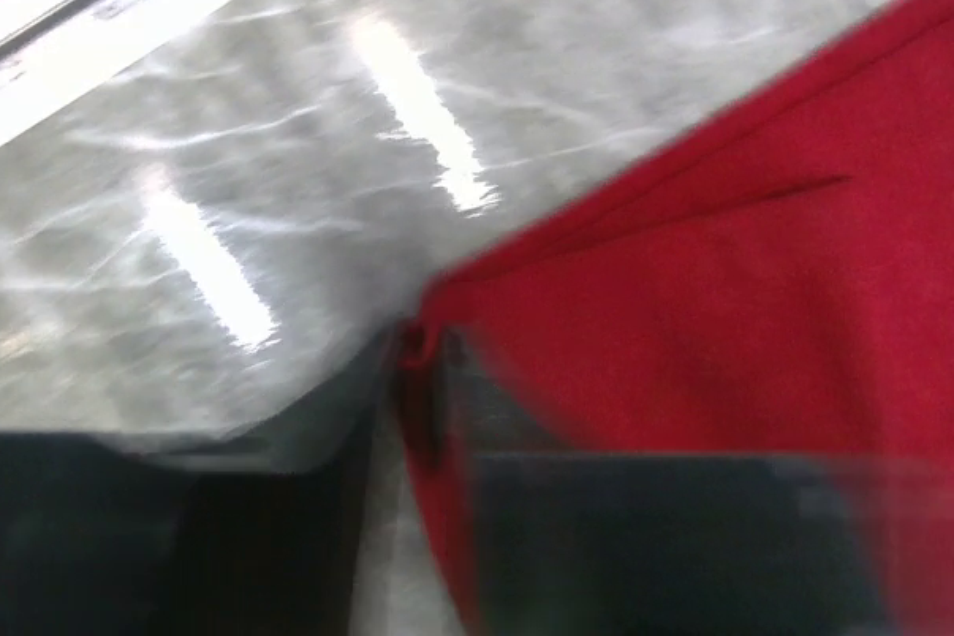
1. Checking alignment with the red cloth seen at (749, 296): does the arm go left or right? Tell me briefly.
Right, I think.
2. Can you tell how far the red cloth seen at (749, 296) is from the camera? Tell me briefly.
Estimated at 158 mm.
